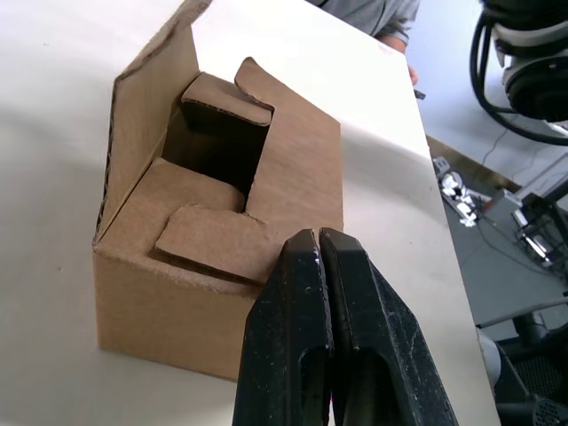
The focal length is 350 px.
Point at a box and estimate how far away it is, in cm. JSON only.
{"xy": [174, 266], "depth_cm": 8.4}
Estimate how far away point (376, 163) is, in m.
0.27
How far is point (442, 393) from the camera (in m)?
0.05
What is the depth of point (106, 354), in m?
0.11
